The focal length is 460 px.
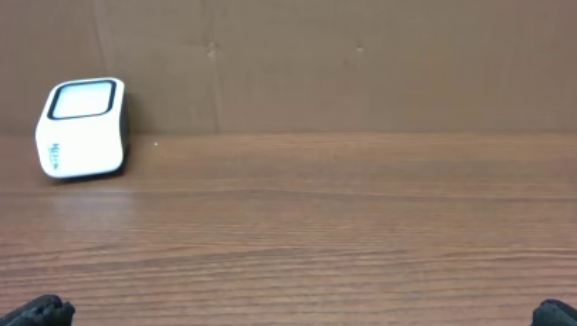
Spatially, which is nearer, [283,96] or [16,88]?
[283,96]

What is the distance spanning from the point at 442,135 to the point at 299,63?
0.209 m

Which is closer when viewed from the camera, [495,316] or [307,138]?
[495,316]

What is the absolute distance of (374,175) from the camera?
51.2 cm

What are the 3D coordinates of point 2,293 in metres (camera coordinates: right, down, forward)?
(-0.229, 0.105, 0.381)

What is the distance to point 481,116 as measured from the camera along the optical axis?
0.589 m

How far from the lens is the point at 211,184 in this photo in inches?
20.42

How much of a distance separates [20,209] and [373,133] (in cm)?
42.2

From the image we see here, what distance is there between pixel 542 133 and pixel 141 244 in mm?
504

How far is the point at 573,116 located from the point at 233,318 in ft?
1.639

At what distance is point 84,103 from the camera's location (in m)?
0.552

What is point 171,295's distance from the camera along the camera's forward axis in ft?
1.196

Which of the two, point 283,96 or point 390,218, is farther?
point 283,96

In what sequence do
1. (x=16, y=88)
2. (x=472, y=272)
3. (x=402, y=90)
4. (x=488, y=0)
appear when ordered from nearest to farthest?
1. (x=472, y=272)
2. (x=488, y=0)
3. (x=402, y=90)
4. (x=16, y=88)

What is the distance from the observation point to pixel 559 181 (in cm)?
47.7

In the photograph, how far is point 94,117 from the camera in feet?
1.731

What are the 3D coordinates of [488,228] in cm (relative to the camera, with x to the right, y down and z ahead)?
(18.2, 6.0, 41.4)

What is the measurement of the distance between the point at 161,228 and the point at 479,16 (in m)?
0.429

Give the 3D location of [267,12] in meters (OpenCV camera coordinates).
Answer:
(-0.025, -0.185, 0.564)

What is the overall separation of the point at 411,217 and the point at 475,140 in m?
0.201

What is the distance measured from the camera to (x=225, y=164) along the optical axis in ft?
1.837

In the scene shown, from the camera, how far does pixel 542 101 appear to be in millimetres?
569

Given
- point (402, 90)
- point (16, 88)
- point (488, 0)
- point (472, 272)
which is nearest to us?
point (472, 272)
